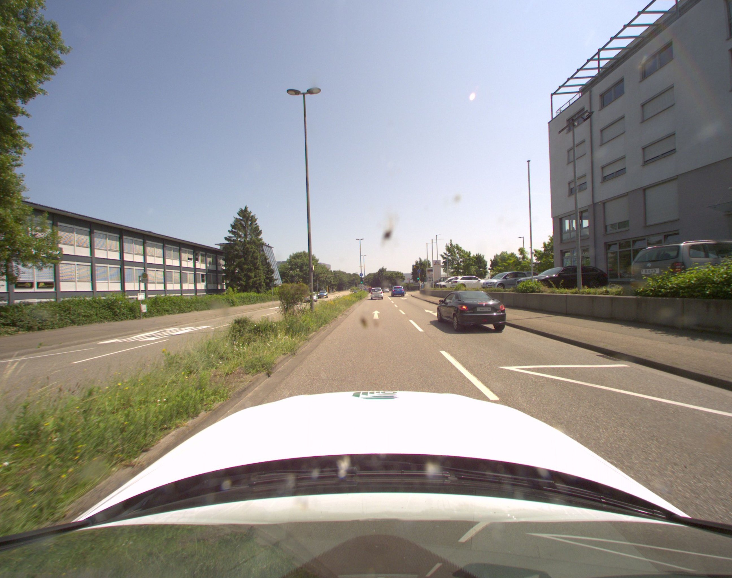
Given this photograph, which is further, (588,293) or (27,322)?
(27,322)

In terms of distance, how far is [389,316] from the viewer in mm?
14318

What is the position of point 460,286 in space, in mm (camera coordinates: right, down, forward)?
(8766, -102, 26905)

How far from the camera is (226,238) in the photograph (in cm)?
4900

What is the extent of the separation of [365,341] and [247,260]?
155ft

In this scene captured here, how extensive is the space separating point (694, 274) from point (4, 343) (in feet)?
72.9

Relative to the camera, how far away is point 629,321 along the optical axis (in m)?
8.71

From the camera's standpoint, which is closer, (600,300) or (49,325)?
(600,300)

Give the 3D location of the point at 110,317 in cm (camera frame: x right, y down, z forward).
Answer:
(-1607, 181, 1689)

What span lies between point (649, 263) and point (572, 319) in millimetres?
2798

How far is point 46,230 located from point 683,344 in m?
24.4

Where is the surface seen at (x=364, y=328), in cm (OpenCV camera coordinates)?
(-25, 153, 1040)

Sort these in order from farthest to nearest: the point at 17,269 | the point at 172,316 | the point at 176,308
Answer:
the point at 176,308, the point at 172,316, the point at 17,269

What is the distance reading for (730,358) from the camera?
4905 mm

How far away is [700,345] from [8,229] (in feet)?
70.4

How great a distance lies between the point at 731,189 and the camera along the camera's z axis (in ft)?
48.9

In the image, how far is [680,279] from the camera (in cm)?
747

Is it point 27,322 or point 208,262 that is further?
point 208,262

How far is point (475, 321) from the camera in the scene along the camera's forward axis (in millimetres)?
8583

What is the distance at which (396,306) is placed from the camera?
2146 cm

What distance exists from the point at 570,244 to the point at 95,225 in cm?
4805

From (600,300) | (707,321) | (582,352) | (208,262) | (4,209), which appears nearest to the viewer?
(582,352)

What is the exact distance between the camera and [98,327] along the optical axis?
1445 cm
